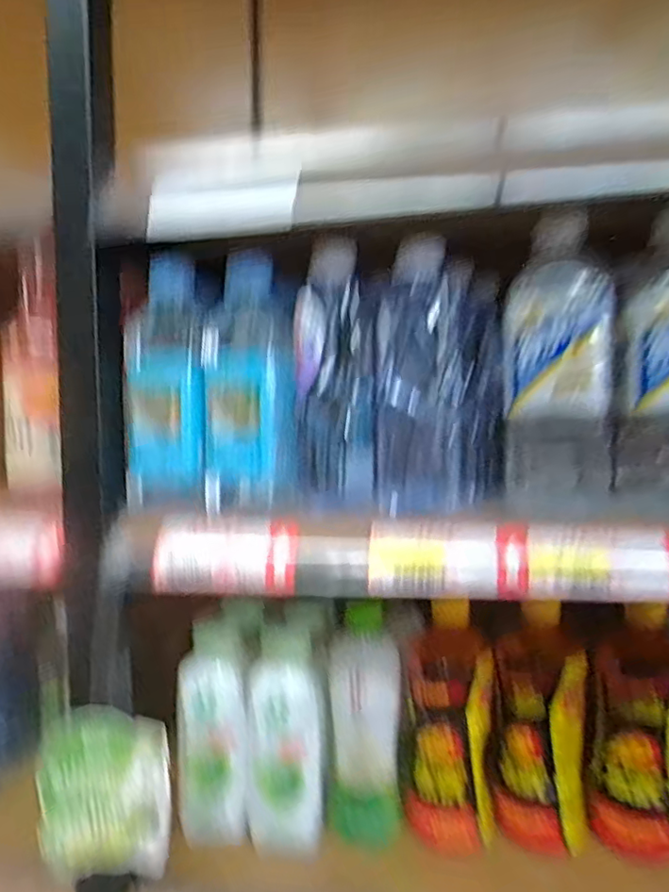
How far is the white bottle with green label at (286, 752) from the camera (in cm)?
46.0
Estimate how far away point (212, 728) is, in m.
0.46
